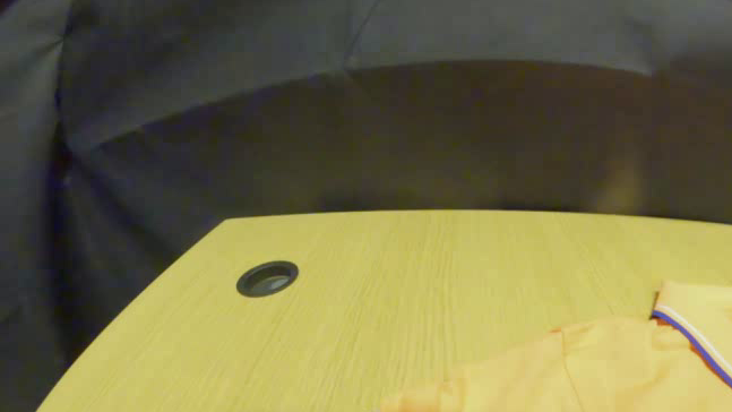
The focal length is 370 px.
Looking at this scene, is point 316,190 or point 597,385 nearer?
point 597,385

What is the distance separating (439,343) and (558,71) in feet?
0.998

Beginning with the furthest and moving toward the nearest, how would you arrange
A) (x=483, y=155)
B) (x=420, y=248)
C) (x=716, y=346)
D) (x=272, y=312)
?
(x=483, y=155) → (x=420, y=248) → (x=272, y=312) → (x=716, y=346)

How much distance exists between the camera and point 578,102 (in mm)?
304

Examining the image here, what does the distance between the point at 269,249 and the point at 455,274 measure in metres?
0.184

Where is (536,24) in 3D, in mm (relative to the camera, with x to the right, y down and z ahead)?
(152, -216, 289)

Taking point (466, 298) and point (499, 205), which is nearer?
point (466, 298)

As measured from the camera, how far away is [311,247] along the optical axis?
338 mm

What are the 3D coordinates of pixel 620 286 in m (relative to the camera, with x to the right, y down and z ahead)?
(0.188, 0.059, 0.214)

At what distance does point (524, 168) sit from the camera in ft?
1.152

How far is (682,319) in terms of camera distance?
0.155m

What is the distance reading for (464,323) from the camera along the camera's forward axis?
20.6cm

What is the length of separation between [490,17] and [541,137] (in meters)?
0.151

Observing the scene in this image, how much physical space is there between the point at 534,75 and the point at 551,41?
0.047 meters

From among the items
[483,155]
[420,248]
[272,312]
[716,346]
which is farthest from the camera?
[483,155]

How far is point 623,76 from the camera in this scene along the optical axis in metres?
0.276

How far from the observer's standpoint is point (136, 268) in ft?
1.902

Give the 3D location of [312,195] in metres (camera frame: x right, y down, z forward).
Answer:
(-0.065, -0.016, 0.440)

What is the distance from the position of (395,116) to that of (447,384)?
30.0cm

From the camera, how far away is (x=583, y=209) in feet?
1.138

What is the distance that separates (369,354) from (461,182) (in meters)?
0.248

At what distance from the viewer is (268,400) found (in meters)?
0.164
